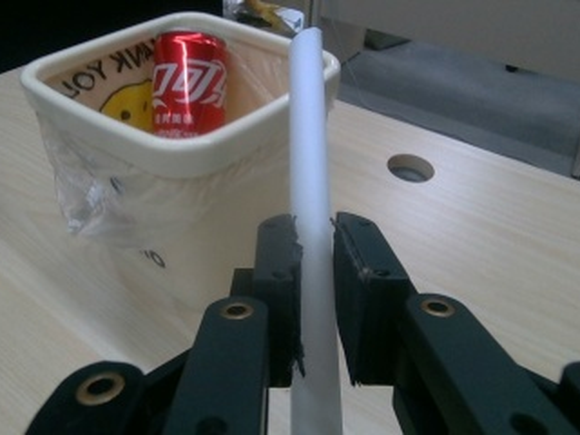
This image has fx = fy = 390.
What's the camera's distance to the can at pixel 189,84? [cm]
I'd estimate 28.1 centimetres.
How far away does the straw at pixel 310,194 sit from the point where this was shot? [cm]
Estimated at 10.7 centimetres.
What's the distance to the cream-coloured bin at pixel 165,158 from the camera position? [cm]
It's about 17.9 centimetres away.
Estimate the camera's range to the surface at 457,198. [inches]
Depth: 15.5 inches.
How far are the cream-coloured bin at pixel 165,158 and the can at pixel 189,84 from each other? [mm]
Around 124 millimetres, point to point.
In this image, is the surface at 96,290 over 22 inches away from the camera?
nope
